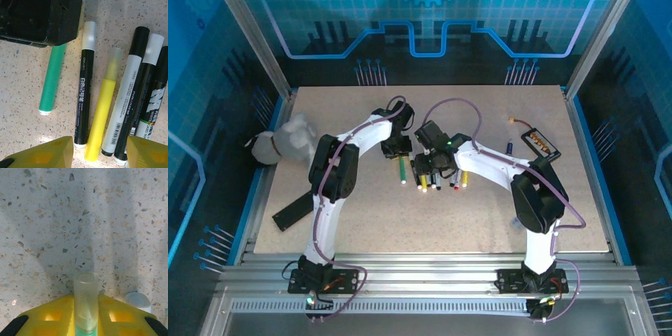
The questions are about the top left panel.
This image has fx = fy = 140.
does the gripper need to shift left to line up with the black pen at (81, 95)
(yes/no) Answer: Yes
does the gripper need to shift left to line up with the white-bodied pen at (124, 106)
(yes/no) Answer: No
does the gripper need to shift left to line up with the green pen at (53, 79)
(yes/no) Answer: Yes
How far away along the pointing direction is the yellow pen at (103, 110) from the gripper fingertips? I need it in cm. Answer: 6 centimetres
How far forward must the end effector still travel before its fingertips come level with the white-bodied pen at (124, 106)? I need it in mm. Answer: 61 millimetres
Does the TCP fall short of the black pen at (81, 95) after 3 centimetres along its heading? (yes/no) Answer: Yes
